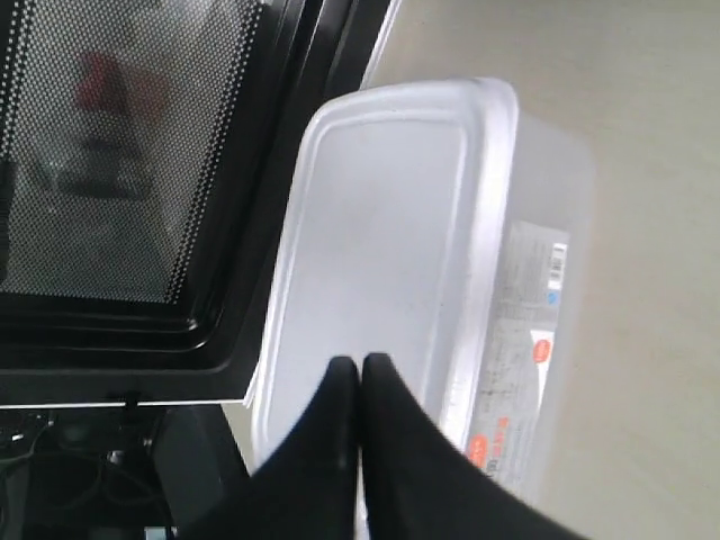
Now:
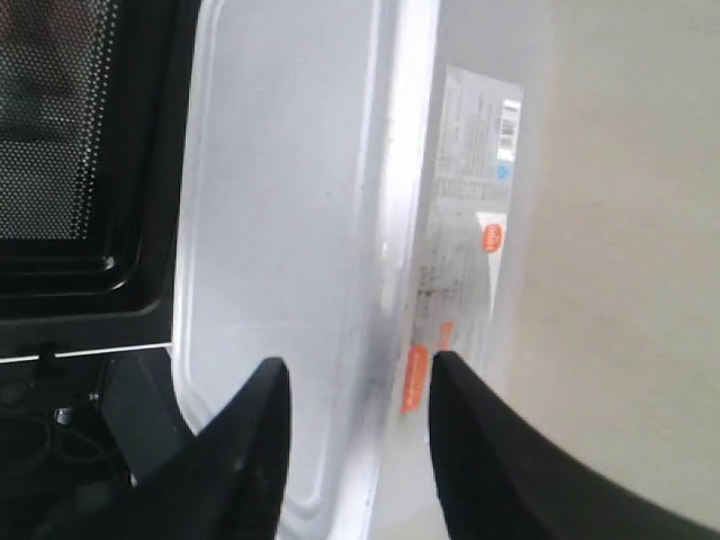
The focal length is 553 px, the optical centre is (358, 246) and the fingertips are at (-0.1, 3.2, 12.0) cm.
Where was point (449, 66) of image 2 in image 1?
[513, 220]
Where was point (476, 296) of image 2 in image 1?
[527, 397]
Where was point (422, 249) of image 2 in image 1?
[487, 358]
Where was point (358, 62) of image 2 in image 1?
[443, 210]
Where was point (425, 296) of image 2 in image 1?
[488, 395]
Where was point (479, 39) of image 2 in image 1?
[537, 198]
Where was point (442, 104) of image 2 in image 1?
[507, 250]
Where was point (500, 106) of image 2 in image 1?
[550, 248]
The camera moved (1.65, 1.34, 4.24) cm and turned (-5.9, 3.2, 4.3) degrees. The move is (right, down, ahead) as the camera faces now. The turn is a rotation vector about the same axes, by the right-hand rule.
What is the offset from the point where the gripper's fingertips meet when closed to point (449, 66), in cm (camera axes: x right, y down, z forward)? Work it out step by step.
Match in image 1: (513, 220)
Lens distortion: small
With the camera's turn undone = (513, 220) rotated by (5.9, -3.2, -4.3) degrees = (477, 153)
Disparity in y = 153 - 66 = 87 px
Pixels from centre = 153 - 246 = -93 px
Depth = (focal length × move down - pixels from centre × move ahead) / disparity = (553 × 1.34 - (-93) × 4.24) / 87 = (741.02 - (-394.32)) / 87 = 1135.34 / 87 = 13.0 cm
Right of the camera = (x - centre x) × depth / focal length = (449 - 358) × 13.0 / 553 = 2.1 cm
Down from the camera = (y - centre y) × depth / focal length = (66 - 246) × 13.0 / 553 = -4.2 cm
From the fingertips = (right, down, depth) - fingertips = (2.1, -4.2, 13.0) - (-0.1, 3.2, 12.0) = (2.2, -7.4, 1.0) cm
If I closed now, would that point be between the fingertips? no
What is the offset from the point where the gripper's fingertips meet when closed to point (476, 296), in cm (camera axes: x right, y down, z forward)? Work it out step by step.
Match in image 1: (527, 397)
Lens distortion: small
With the camera's turn undone = (527, 397) rotated by (5.9, -3.2, -4.3) degrees = (499, 324)
Disparity in y = 324 - 296 = 28 px
Pixels from centre = 324 - 246 = 78 px
Depth = (focal length × move down - pixels from centre × move ahead) / disparity = (553 × 1.34 - 78 × 4.24) / 28 = (741.02 - 330.72) / 28 = 410.3 / 28 = 14.7 cm
Right of the camera = (x - centre x) × depth / focal length = (476 - 358) × 14.7 / 553 = 3.1 cm
Down from the camera = (y - centre y) × depth / focal length = (296 - 246) × 14.7 / 553 = 1.3 cm
From the fingertips = (right, down, depth) - fingertips = (3.1, 1.3, 14.7) - (-0.1, 3.2, 12.0) = (3.2, -1.9, 2.7) cm
If I closed now, would that point be between the fingertips? no
